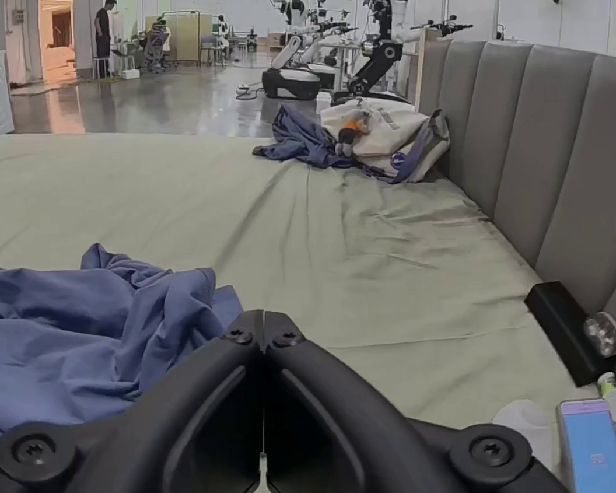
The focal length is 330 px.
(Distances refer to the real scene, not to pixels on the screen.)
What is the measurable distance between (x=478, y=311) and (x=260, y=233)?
34.8 cm

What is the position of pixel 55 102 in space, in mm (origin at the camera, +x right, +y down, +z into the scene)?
(-3673, -1957, 3540)

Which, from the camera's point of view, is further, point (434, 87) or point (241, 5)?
point (241, 5)

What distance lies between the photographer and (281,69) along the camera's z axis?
3.62 meters

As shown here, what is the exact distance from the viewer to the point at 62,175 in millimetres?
633

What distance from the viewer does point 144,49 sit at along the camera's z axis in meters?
5.10

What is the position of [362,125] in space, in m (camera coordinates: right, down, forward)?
(0.148, -0.309, 0.821)

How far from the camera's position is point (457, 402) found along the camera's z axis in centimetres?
30.8

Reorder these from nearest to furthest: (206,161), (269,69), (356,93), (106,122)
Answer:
(206,161) < (356,93) < (106,122) < (269,69)

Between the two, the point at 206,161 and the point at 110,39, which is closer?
the point at 206,161

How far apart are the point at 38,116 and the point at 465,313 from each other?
4.58 metres

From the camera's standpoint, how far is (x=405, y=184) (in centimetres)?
74.0

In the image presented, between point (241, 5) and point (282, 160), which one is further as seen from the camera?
point (241, 5)

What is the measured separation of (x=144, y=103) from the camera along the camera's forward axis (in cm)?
355.4

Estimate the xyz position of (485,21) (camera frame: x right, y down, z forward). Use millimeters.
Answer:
(1407, -1569, 1869)

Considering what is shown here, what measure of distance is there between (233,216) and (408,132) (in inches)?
18.96

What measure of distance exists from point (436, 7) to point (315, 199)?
10.796ft

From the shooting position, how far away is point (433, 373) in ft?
1.11

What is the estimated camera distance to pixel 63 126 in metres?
2.68

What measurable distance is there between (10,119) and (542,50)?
12.299 ft

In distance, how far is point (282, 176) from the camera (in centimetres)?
73.6

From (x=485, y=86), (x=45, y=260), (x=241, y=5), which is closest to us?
(x=45, y=260)

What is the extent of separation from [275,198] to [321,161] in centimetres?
21.5
